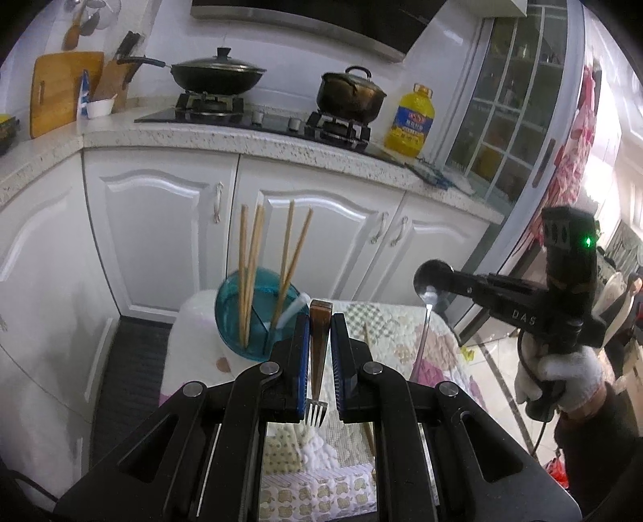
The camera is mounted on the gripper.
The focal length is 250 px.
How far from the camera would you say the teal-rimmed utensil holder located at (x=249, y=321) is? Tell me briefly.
12.7 inches.
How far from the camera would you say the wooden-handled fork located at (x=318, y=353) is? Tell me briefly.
4.9 inches.
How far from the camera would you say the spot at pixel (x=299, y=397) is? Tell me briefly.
2.8 inches.
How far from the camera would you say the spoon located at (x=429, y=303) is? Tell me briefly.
8.5 inches.
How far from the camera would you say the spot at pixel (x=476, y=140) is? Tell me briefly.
34.4 inches.
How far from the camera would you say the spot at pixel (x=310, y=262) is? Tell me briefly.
29.1 inches.
